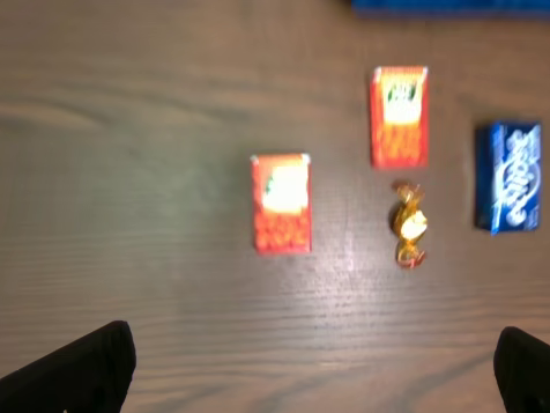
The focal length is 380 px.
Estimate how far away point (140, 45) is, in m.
0.243
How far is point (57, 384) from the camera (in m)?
0.073
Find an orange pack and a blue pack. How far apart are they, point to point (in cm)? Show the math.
Orange pack: pixel (400, 139), depth ≈ 26.6 cm
Blue pack: pixel (507, 144), depth ≈ 25.9 cm
Gap in the image plane ≈ 7.3 cm
Depth gap = 26.6 − 25.9 = 0.7 cm
Straight-line distance = √(gap in the image plane² + depth gap²) = √(7.3² + 0.7²) = 7.3 cm
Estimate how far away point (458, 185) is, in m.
0.280
